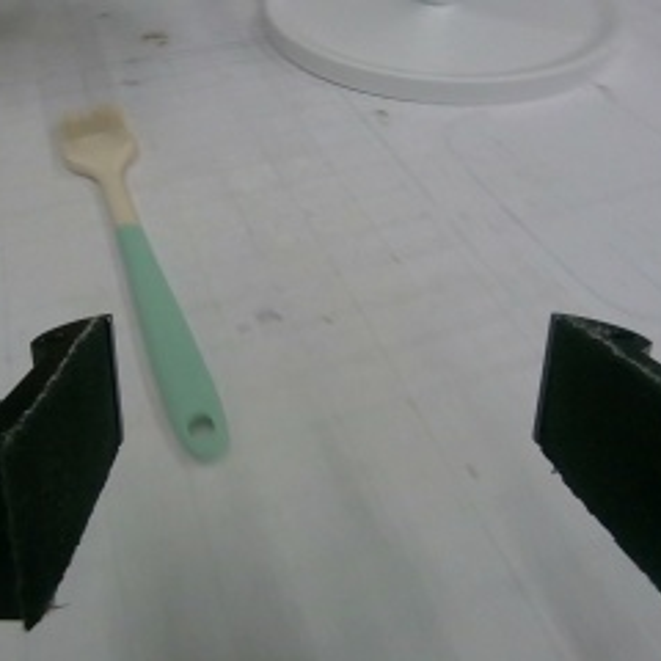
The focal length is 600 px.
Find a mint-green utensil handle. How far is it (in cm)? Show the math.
Pixel: (183, 378)
Opposite edges: (146, 350), (190, 333)
Size in pixels = sqrt((190 - 146)^2 + (350 - 333)^2) = 47 px
Real size: about 1.6 cm
Depth = focal length * real size / size in pixels = 600 * 1.6 / 47 = 20.4 cm
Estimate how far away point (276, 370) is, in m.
0.196
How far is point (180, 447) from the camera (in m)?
0.178
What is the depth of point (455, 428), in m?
0.179
